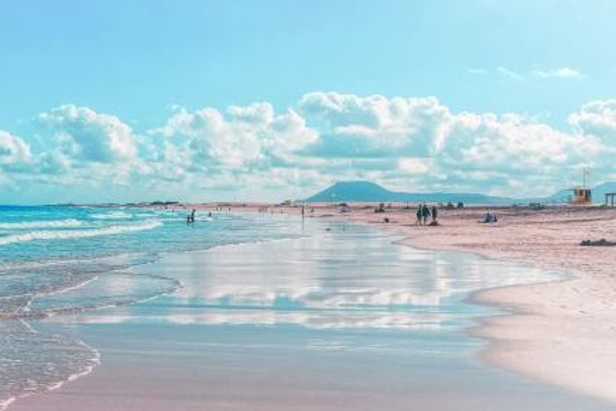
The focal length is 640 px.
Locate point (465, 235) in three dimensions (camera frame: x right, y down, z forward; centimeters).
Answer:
(1049, 205, 4581)

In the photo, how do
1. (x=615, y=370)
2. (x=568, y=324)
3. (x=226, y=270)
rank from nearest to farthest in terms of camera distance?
(x=615, y=370) < (x=568, y=324) < (x=226, y=270)

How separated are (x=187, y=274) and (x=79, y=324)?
8745 millimetres

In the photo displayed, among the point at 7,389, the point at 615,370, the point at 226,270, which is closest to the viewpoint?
the point at 7,389

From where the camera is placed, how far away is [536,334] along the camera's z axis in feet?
36.1

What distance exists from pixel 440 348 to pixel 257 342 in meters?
2.71

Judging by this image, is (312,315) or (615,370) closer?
(615,370)

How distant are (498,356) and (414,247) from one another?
24718mm

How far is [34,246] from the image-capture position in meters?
33.3

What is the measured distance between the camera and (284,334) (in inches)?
424

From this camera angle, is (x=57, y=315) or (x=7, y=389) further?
(x=57, y=315)

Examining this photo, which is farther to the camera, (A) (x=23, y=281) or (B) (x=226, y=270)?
(B) (x=226, y=270)

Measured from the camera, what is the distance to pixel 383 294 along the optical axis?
15.8 m

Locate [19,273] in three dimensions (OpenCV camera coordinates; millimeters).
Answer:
(-9556, 2266, 20268)

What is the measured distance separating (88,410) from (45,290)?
1093 cm

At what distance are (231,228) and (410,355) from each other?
53992mm

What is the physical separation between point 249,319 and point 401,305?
12.0 feet

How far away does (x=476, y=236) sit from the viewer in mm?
43595

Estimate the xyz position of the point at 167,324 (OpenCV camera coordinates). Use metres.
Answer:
(-2.59, 2.19, 11.60)

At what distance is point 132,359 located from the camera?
28.8 feet

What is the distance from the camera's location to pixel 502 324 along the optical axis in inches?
468

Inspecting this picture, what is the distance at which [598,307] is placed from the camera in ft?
44.7

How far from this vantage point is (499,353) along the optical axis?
31.1ft
